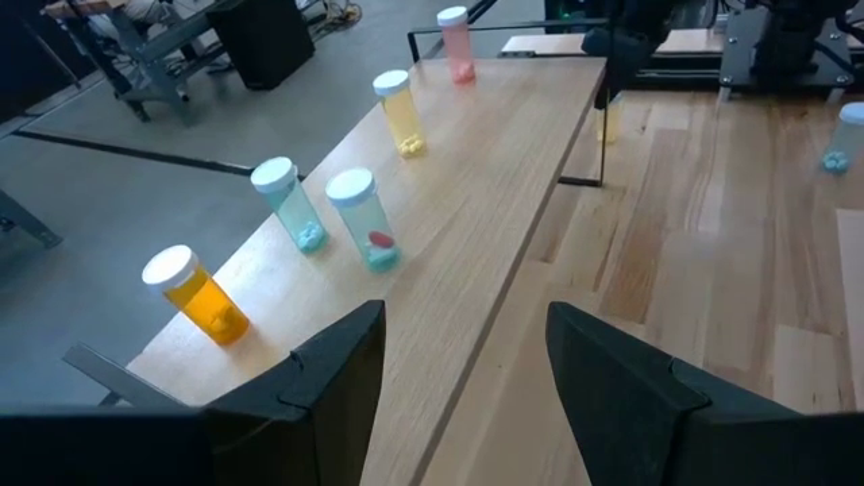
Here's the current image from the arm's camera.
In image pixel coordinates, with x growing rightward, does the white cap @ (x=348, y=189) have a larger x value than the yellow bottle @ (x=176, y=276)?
Yes.

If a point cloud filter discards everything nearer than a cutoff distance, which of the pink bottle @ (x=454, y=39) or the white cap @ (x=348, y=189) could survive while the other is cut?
The pink bottle.

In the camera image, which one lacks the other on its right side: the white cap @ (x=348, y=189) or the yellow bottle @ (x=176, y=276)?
The white cap.

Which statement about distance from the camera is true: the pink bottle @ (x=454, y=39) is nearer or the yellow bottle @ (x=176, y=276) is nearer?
The yellow bottle is nearer.

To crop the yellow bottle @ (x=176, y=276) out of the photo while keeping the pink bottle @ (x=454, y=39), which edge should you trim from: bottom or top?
Bottom.

